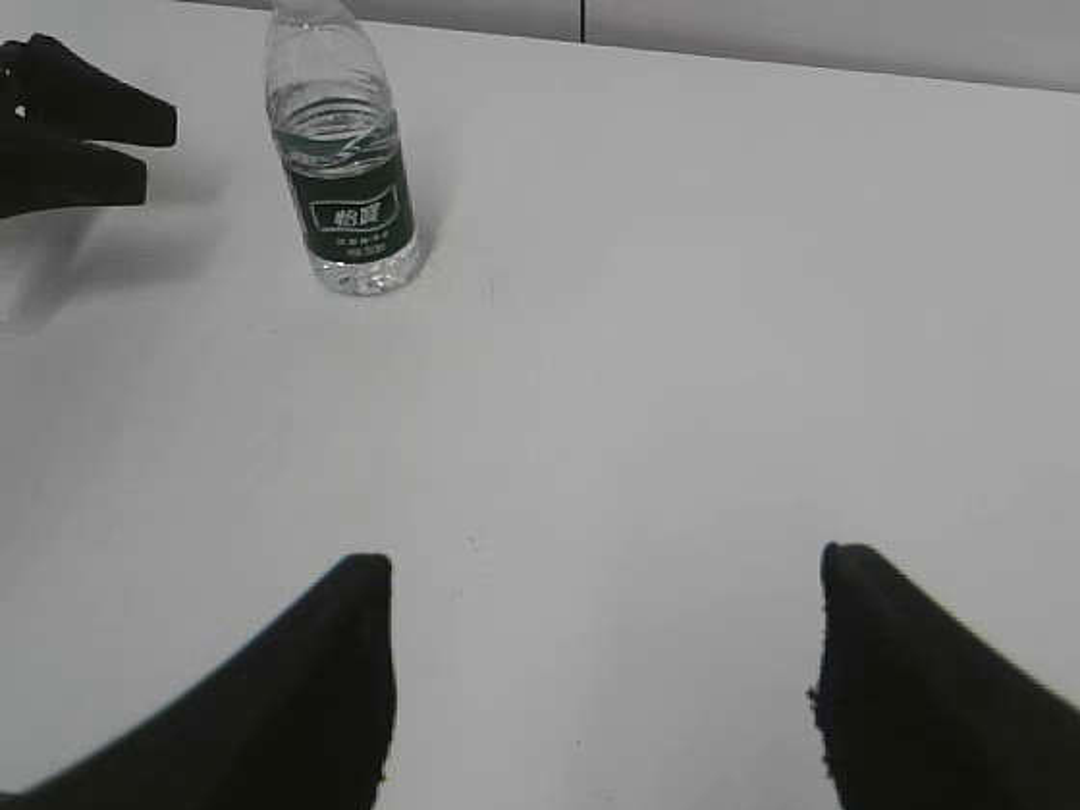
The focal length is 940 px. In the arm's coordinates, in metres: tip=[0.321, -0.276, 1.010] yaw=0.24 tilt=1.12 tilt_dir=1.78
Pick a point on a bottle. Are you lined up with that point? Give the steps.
Bottle: pixel (332, 114)
Going straight down, the gripper lands: below the picture
Error right in the picture ≈ -0.110 m
Error up in the picture ≈ 0.320 m
Picture right, in the arm's axes = (cos(yaw), sin(yaw)) = (cos(0.24), sin(0.24)) = (0.971, 0.238)
Picture up, in the arm's axes = (-sin(yaw), cos(yaw)) = (-0.238, 0.971)
Move = error right × picture right + error up × picture up = -0.110 × (0.971, 0.238) + 0.320 × (-0.238, 0.971) = (-0.183, 0.285) m
Goal = tip + move = (0.321, -0.276) + (-0.183, 0.285) = (0.138, 0.009) m
Length of the move = √((-0.183)² + 0.285²) = 0.339 m
Lined up (within 0.02 m)? 0.339 ≥ 0.02, so no
